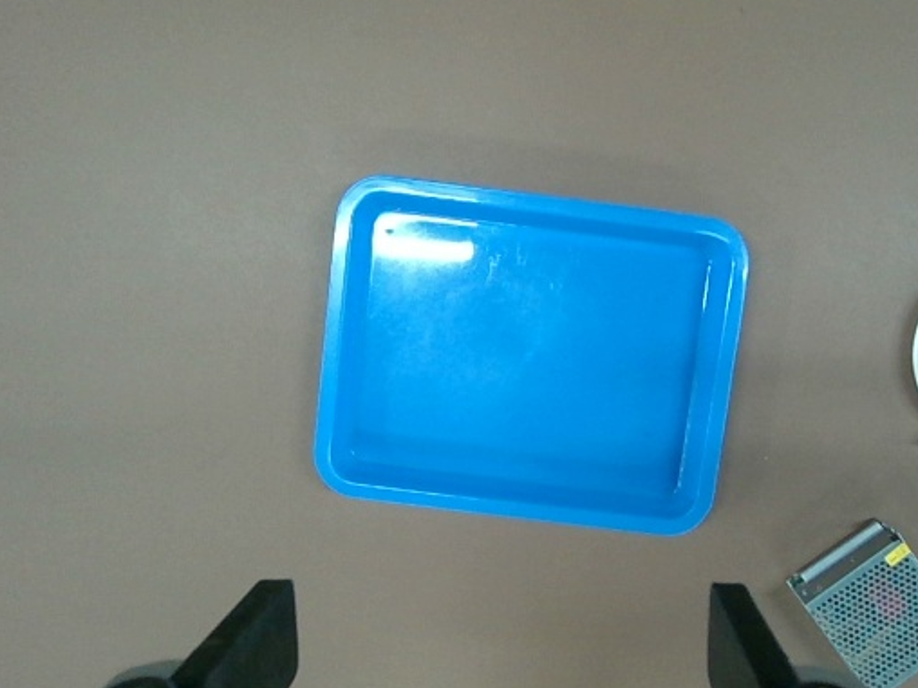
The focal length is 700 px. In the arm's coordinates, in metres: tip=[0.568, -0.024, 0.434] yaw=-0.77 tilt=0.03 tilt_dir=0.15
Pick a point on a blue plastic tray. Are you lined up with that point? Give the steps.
Blue plastic tray: pixel (530, 349)
Where the gripper would land: (525, 397)
Offset right in the picture ≈ 0.006 m
Offset up in the picture ≈ 0.041 m
Picture right, in the arm's axes = (cos(yaw), sin(yaw)) = (cos(-0.77), sin(-0.77)) = (0.718, -0.696)
Picture up, in the arm's axes = (-sin(yaw), cos(yaw)) = (0.696, 0.718)
Move = offset right × picture right + offset up × picture up = 0.006 × (0.718, -0.696) + 0.041 × (0.696, 0.718) = (0.033, 0.025) m
Target = tip + move = (0.568, -0.024) + (0.033, 0.025) = (0.601, 0.001) m
Distance to move = √(0.033² + 0.025²) = 0.041 m
Lined up (within 0.02 m)? 0.041 ≥ 0.02, so no
